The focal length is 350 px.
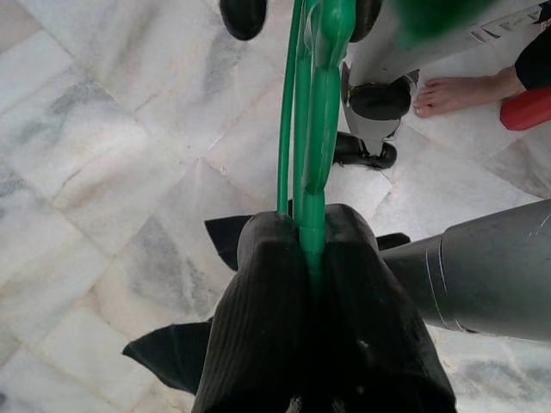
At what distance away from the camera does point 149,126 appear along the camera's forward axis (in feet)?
2.592

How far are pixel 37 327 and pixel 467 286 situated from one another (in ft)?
2.890

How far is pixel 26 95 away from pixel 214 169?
18.48 inches

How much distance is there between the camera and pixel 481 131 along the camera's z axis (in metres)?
0.795

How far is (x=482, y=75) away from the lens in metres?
0.813

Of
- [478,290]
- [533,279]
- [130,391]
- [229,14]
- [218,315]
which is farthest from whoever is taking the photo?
[130,391]

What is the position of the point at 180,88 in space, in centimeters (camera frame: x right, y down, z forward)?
(-22.2, -27.0, 79.4)

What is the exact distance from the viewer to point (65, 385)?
767 mm

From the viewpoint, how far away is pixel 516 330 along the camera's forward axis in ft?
0.730

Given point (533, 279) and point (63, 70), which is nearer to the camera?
point (533, 279)

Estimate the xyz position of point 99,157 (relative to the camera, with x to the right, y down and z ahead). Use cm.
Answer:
(-40.5, -10.9, 78.7)

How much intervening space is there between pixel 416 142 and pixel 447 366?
0.506 m

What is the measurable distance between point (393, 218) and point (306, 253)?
0.749 metres

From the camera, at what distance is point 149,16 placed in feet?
2.635

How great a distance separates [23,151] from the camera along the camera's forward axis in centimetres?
78.9

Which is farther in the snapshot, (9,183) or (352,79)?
(9,183)

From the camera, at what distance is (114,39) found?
800mm

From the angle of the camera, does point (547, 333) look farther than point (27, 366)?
No

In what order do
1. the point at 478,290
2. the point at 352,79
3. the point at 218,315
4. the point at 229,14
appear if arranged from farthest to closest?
the point at 352,79 → the point at 478,290 → the point at 229,14 → the point at 218,315

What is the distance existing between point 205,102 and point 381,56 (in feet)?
1.699

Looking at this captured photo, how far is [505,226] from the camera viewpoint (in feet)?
0.748

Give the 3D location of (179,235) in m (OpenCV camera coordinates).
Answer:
(-0.219, 0.067, 0.779)

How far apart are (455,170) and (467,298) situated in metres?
0.627
